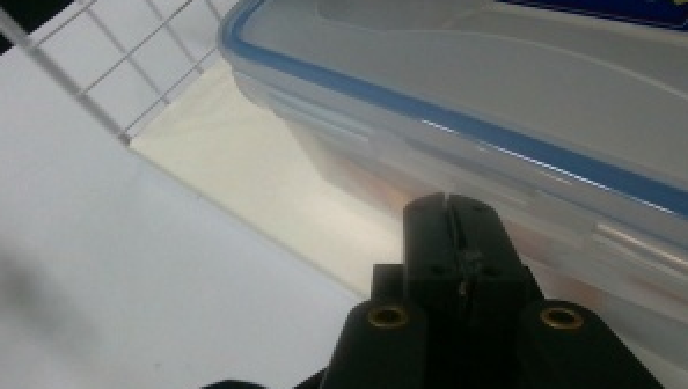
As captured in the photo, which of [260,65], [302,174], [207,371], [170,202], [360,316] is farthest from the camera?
[170,202]

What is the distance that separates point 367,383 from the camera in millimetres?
61

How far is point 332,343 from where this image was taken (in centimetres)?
17.1

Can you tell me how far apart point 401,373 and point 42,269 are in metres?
0.238

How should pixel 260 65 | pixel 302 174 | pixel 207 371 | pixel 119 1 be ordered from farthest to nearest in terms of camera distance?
pixel 119 1
pixel 302 174
pixel 207 371
pixel 260 65

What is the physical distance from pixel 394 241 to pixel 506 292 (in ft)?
0.308

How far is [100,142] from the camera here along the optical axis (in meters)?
0.299

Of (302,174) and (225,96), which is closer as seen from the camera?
(302,174)

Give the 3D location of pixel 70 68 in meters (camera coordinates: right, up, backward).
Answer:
(-0.186, 0.086, -0.369)

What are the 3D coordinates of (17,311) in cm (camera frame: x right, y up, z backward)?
(-14.5, -5.3, -23.7)

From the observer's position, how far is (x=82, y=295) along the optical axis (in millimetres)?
228

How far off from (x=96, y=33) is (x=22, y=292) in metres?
0.221

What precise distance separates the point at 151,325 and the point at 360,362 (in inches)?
6.37

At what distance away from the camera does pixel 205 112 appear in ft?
0.840

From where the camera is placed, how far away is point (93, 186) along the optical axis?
27.5 cm

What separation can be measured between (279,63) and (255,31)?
2.0 centimetres

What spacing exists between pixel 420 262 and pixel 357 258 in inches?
3.53

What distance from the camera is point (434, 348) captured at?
0.080 metres

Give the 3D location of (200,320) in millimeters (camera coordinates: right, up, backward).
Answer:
(-54, -48, -197)

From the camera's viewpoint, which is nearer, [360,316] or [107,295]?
[360,316]

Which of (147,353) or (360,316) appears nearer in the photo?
(360,316)

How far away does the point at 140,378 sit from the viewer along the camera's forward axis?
19.1 cm

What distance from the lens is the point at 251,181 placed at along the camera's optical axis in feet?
0.701
